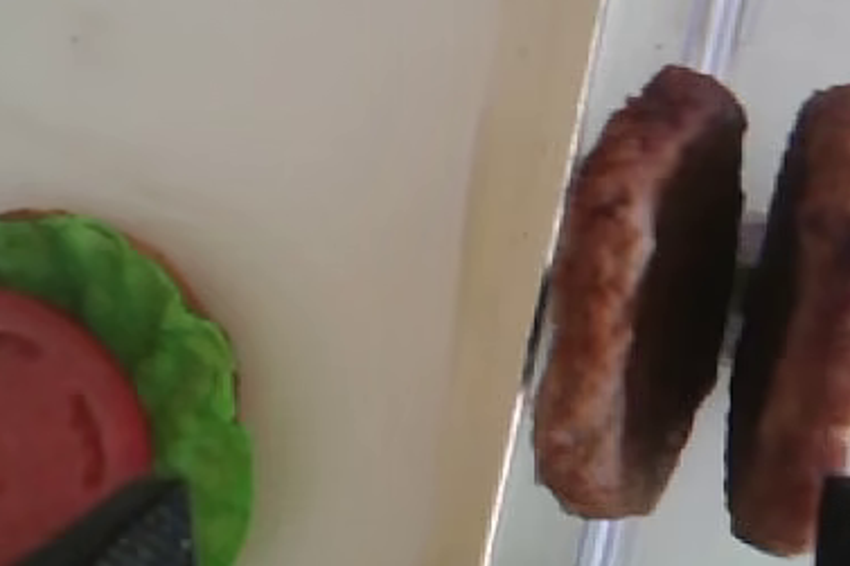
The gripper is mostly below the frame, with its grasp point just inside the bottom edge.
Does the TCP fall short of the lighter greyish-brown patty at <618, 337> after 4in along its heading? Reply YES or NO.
NO.
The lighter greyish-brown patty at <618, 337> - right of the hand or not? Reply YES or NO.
YES.
